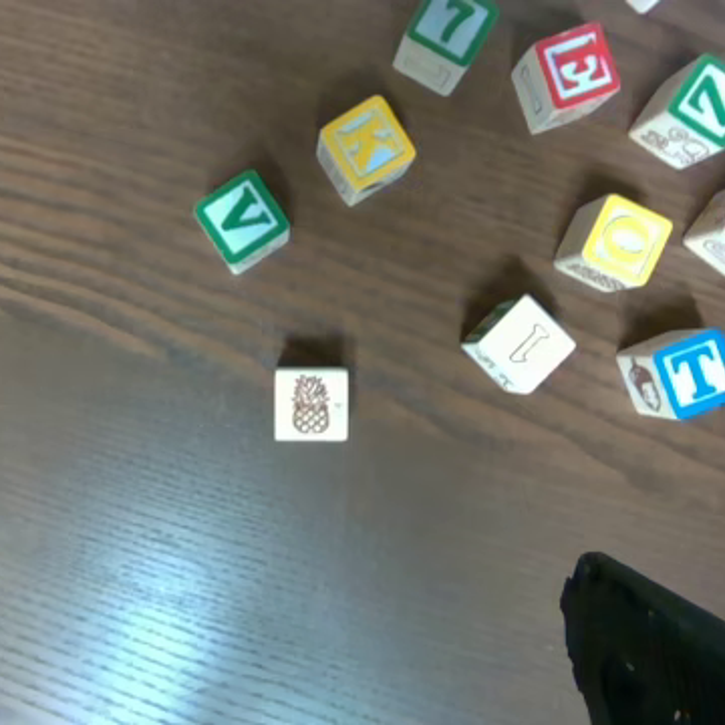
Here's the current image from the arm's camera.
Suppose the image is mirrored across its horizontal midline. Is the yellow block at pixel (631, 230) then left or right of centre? right
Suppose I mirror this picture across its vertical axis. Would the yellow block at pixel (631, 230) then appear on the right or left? left
